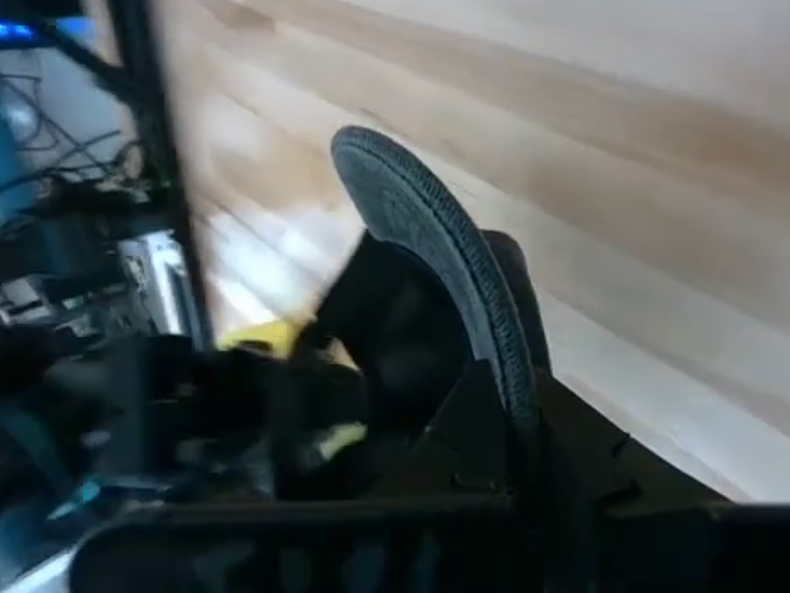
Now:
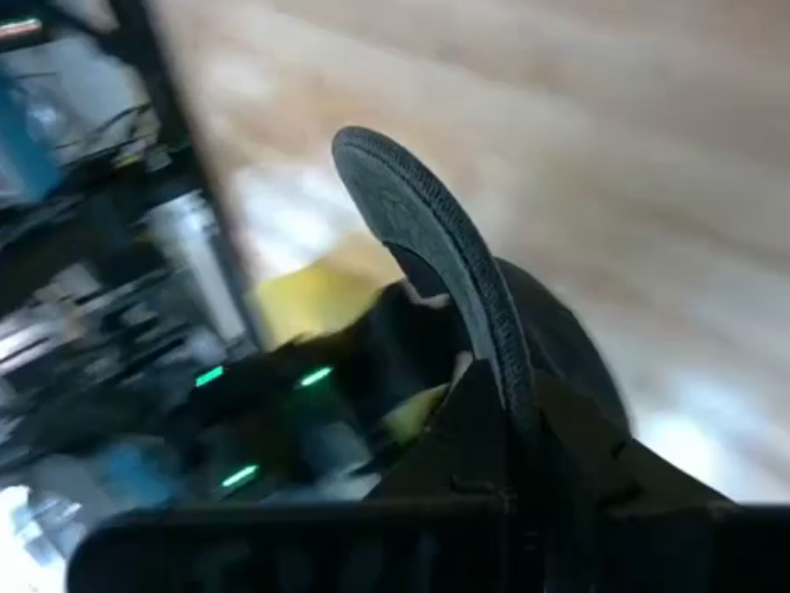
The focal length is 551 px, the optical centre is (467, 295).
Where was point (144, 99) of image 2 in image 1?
[133, 136]
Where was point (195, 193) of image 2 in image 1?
[167, 233]
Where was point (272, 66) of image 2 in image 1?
[265, 125]
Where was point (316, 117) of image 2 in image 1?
[302, 173]
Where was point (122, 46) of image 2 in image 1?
[120, 84]
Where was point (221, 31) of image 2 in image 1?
[219, 83]
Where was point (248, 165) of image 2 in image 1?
[224, 211]
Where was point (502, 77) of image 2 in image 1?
[489, 179]
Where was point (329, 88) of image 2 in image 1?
[319, 156]
